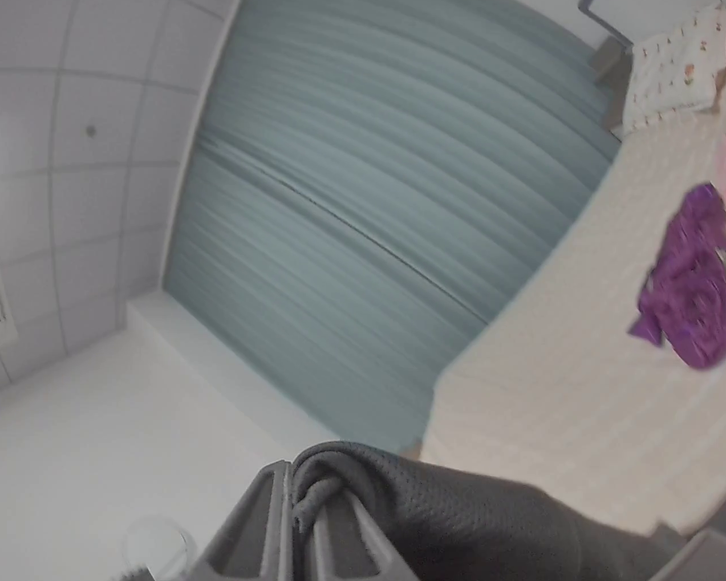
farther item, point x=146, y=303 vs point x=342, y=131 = Point x=146, y=303
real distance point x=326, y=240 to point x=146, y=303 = 2.02 metres
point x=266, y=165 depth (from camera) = 1.98 metres
